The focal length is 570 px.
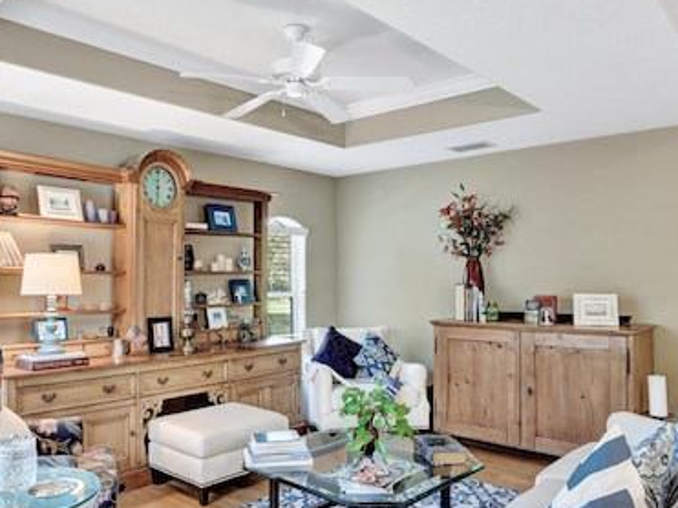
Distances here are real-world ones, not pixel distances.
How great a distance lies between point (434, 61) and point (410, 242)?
2.25 metres

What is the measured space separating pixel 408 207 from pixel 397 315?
1.09m

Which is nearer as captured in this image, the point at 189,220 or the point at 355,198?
the point at 189,220

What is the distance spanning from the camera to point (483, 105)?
425 centimetres

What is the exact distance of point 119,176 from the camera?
160 inches

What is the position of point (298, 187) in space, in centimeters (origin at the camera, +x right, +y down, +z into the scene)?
(-43, -68, 594)

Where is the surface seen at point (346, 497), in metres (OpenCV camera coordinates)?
(0.03, 1.04, 2.41)

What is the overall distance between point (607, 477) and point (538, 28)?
205 centimetres

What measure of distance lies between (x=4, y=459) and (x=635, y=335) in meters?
3.88

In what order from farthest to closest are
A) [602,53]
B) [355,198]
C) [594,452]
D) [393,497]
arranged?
[355,198] > [602,53] > [393,497] > [594,452]

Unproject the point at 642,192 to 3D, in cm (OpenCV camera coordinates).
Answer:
(227, -45, 459)

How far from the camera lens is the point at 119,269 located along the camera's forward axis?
4148 millimetres

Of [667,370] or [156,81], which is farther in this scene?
[667,370]

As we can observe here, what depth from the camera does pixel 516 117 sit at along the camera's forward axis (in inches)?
164

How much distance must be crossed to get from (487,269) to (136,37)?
3.51 meters

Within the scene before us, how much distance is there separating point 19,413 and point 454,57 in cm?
310

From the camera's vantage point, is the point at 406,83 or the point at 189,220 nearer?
the point at 406,83

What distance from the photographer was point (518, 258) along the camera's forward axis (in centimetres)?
514

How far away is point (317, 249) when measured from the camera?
6.15m

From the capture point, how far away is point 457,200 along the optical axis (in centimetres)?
545

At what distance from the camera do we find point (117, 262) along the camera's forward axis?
165 inches

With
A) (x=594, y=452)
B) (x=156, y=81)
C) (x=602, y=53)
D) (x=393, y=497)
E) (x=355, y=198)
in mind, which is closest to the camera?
(x=594, y=452)

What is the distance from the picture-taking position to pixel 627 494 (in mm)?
1348
